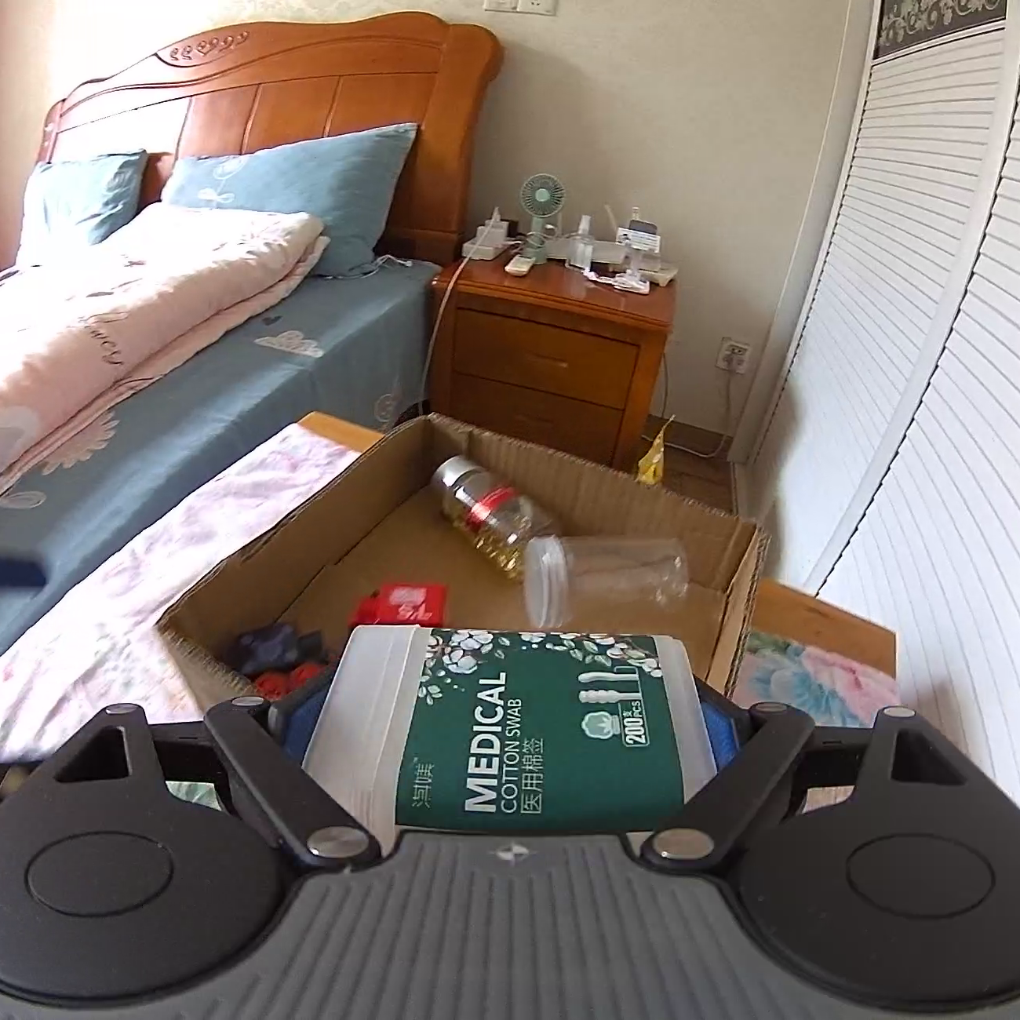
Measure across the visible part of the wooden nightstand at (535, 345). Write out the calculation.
Actual size ≈ 44.3 cm
Opposite edges: (441, 321), (656, 377)
Apparent size = √((656 − 441)² + (377 − 321)²) = 222 px
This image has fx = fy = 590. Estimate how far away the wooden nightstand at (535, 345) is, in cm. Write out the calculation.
Depth = focal length × actual size ÷ apparent size = 590 × 44.3 ÷ 222 = 117.7 cm
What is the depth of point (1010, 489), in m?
0.37
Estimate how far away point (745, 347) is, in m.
1.37
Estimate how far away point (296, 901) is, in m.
0.05
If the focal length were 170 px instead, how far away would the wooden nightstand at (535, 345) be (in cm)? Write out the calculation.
Depth = focal length × actual size ÷ apparent size = 170 × 44.3 ÷ 222 = 33.9 cm
